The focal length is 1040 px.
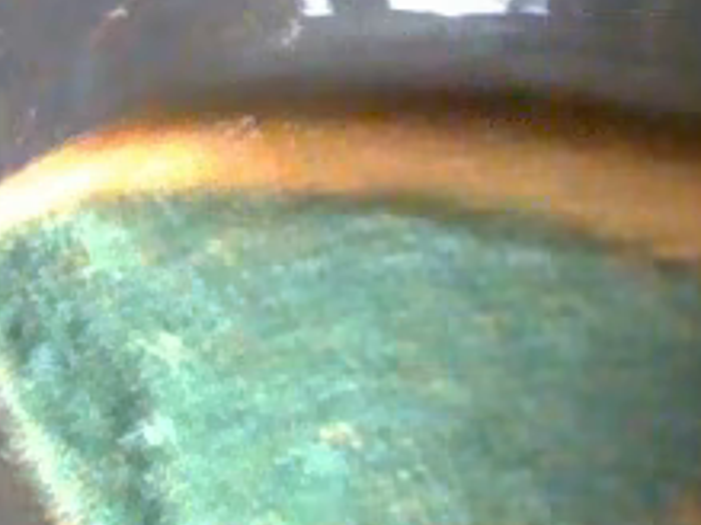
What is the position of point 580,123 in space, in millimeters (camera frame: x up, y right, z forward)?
(9, 16, 71)

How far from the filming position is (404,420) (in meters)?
0.070

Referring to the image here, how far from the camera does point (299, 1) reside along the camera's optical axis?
3.11 inches

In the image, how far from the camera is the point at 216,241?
0.075m

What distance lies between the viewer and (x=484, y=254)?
0.069m

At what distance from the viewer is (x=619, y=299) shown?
6.6cm

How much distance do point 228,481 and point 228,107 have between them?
27 millimetres

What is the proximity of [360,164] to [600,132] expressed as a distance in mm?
16

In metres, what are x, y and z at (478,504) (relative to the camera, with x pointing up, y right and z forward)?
(-0.016, 0.009, 0.069)

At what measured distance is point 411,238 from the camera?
0.070 meters

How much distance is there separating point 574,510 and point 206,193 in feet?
0.111

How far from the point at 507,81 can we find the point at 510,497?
29mm

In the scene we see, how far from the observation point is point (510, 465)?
6.8cm

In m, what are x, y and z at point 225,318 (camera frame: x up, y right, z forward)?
(-0.004, -0.009, 0.074)

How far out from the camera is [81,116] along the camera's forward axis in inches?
3.42

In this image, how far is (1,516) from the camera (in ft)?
0.332
